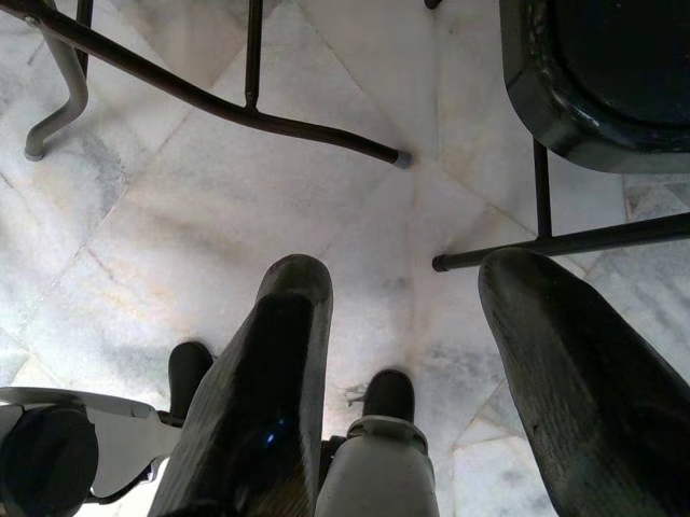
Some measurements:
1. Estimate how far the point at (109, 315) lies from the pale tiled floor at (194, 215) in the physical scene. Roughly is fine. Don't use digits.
Twenty-one centimetres
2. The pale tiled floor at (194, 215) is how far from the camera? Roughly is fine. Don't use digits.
Sixty-nine centimetres
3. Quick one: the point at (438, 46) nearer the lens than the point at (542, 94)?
Nope
